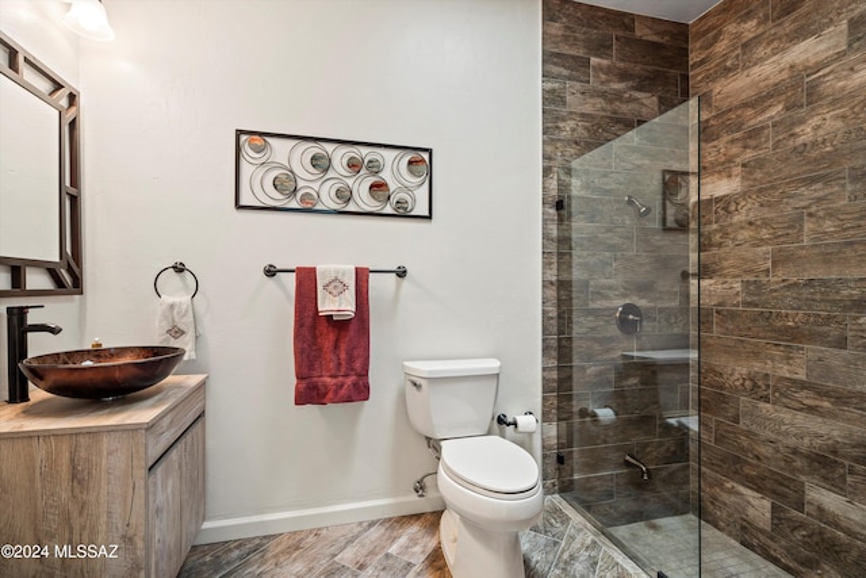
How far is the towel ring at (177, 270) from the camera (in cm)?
177.5
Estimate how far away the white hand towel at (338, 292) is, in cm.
183.6
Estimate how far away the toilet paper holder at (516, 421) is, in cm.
210.0
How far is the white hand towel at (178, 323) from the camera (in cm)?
172.1
